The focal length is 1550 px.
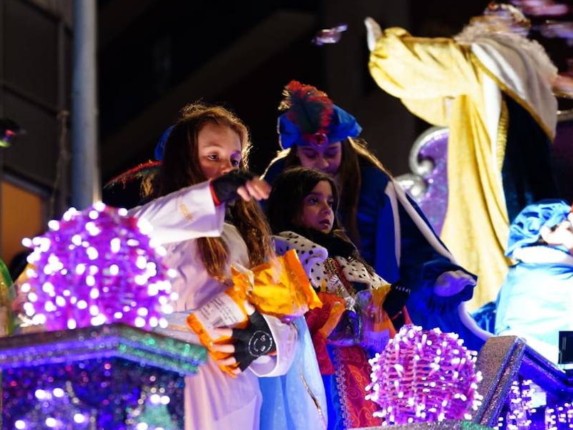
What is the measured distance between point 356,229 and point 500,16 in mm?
3173

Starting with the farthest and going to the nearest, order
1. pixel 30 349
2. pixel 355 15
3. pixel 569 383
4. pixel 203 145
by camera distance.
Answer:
pixel 355 15, pixel 569 383, pixel 203 145, pixel 30 349

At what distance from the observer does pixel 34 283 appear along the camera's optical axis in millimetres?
3899

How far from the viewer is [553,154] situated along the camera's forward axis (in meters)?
10.1

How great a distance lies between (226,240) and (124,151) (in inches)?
952

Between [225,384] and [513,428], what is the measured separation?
5.81 feet

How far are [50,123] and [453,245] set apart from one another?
10.3 m

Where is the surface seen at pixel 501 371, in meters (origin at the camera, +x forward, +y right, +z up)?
(6.25, 0.86, -0.63)

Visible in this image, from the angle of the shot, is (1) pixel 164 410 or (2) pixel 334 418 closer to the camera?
(1) pixel 164 410

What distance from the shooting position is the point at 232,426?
5208 mm

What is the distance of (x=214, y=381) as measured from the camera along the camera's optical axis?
5.22m

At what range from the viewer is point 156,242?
475 cm

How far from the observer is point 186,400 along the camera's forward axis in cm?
506

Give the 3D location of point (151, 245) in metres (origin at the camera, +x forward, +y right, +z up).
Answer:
(3.94, -0.34, -0.08)

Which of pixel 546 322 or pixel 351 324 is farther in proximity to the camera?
pixel 546 322

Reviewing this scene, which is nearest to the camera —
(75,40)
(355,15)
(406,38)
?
(406,38)

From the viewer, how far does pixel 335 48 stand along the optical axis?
81.6 feet

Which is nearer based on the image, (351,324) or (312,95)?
(351,324)

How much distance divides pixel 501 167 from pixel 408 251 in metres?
2.28

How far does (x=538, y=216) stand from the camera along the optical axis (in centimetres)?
872

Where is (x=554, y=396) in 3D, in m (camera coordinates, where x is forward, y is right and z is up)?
(7.11, 1.22, -0.83)

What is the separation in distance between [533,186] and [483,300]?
0.85m

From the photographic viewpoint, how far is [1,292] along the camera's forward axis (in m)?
5.28
